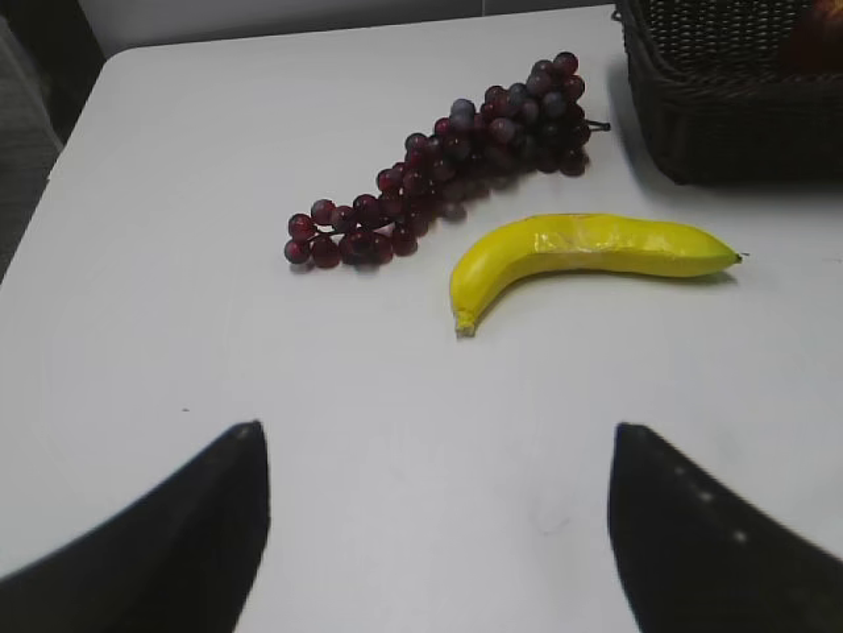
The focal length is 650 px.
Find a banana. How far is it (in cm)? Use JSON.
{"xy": [528, 247], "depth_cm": 40.8}
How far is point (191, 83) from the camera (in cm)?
61.3
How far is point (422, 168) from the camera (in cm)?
44.0
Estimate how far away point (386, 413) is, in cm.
37.3
